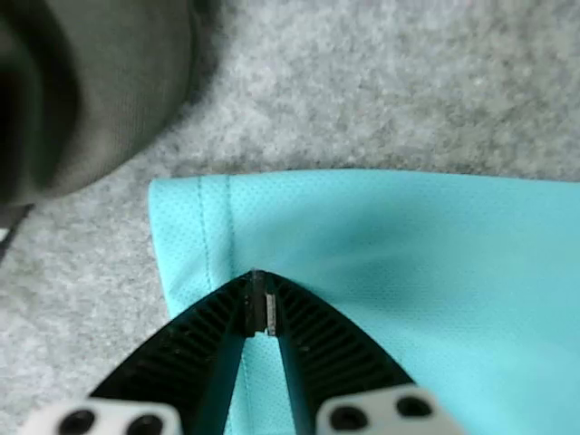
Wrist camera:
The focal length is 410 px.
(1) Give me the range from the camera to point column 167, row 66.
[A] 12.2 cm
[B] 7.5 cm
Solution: B
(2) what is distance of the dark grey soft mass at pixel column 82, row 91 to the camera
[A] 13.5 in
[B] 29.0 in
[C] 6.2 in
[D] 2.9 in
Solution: D
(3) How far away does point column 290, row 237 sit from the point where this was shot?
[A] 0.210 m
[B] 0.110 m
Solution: B
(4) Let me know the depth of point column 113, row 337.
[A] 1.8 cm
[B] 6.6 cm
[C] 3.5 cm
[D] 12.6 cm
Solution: D
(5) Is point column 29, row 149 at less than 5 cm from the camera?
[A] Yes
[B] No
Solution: B
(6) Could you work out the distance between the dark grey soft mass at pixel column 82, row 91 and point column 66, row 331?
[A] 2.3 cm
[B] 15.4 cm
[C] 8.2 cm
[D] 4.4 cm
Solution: C
